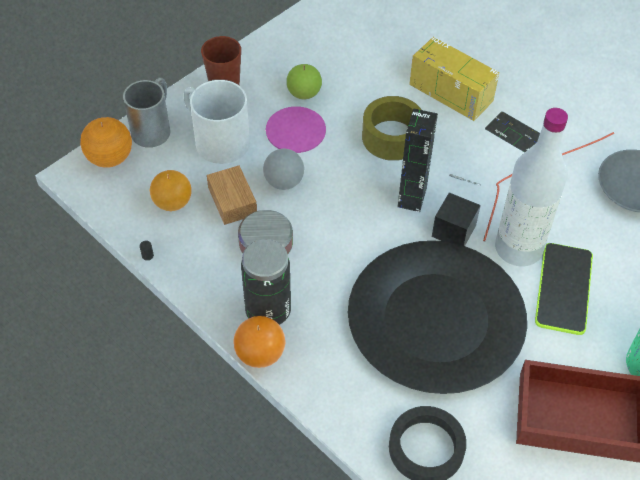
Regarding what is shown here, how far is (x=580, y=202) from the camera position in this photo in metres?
1.659

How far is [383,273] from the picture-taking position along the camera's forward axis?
1.561m

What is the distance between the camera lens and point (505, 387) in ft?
4.795

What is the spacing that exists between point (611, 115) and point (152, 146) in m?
0.791

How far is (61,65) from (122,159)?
1.200 meters

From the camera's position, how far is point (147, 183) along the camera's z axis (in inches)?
65.93

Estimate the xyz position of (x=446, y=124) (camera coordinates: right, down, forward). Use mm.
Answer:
(217, -199, 1756)

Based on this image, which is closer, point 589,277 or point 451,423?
point 451,423

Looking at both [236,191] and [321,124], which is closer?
[236,191]

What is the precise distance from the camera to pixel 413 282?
1.561m

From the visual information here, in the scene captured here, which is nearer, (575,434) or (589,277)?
(575,434)

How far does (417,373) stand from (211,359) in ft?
2.827

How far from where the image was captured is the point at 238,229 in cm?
158.2

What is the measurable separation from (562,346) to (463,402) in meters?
0.179

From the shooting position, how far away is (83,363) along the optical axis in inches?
87.58

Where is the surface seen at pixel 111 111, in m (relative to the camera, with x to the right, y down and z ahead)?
(-0.543, -0.334, 2.659)

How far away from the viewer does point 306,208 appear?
64.85 inches
